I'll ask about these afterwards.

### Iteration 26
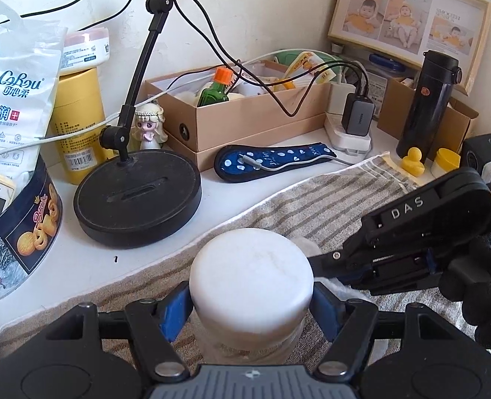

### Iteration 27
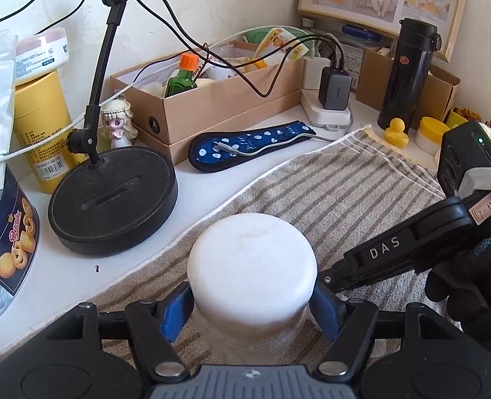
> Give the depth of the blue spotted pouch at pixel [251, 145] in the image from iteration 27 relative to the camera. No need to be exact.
That's 376 mm.
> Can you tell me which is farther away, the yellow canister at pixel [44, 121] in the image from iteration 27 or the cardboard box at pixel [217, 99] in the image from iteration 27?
The cardboard box is deeper.
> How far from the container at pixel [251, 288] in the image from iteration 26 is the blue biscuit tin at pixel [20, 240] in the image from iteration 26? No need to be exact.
Estimated: 259 mm.
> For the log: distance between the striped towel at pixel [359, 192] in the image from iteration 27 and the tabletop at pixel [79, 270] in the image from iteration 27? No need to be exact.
That's roughly 328 mm.
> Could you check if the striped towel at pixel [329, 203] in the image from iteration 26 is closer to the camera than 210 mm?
no
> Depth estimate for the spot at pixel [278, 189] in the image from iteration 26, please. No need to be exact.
About 362 mm from the camera.
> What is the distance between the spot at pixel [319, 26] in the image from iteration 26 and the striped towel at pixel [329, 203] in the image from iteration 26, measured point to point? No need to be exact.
approx 516 mm
